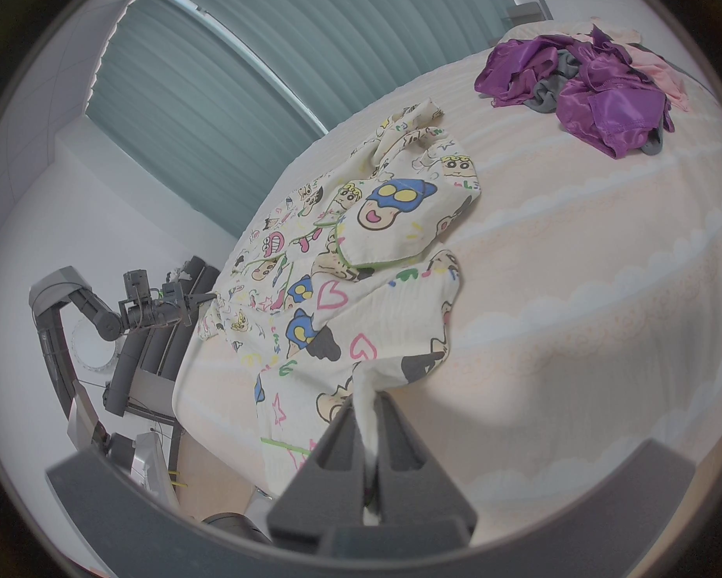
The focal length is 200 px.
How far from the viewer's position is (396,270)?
4.97 inches

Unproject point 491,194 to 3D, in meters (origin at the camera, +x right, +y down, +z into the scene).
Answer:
(0.104, -0.075, 0.134)

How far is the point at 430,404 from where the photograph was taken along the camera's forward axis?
9.0cm

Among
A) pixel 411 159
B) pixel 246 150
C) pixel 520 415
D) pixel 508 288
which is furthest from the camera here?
pixel 246 150

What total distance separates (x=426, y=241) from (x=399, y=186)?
4.2cm

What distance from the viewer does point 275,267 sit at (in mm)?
291

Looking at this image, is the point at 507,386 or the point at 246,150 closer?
the point at 507,386

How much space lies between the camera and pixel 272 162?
151.4 centimetres

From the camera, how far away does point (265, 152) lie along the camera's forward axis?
1.430 metres

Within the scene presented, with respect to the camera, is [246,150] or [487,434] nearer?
[487,434]

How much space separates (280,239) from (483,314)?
1.061 ft

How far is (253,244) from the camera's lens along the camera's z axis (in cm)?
46.9

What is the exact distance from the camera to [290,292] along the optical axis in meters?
0.211

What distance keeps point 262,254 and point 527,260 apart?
0.355 metres

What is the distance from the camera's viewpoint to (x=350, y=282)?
12.3cm

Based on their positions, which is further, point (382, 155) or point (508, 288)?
point (382, 155)

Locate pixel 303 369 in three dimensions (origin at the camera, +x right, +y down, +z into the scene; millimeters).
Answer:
(-40, 56, 133)

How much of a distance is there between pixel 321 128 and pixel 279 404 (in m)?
1.711

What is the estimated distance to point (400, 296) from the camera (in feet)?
0.346

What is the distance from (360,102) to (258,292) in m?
1.563

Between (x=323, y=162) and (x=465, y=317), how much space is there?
0.620 m

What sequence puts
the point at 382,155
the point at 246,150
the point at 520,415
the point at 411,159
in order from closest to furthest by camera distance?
the point at 520,415
the point at 411,159
the point at 382,155
the point at 246,150

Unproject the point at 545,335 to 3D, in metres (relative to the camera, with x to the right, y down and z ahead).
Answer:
(0.087, 0.022, 0.073)
